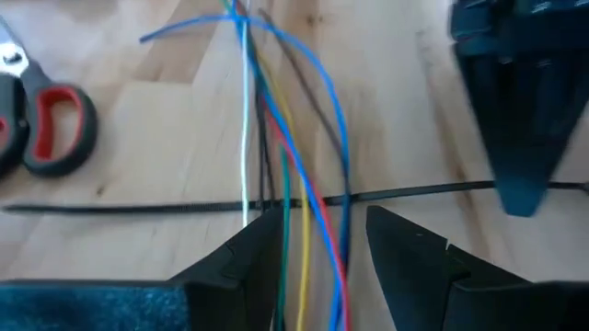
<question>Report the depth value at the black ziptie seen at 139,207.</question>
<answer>About 0.150 metres.</answer>
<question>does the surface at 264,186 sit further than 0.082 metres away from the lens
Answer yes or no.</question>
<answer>Yes.</answer>
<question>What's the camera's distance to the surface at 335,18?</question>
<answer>About 0.274 metres.</answer>
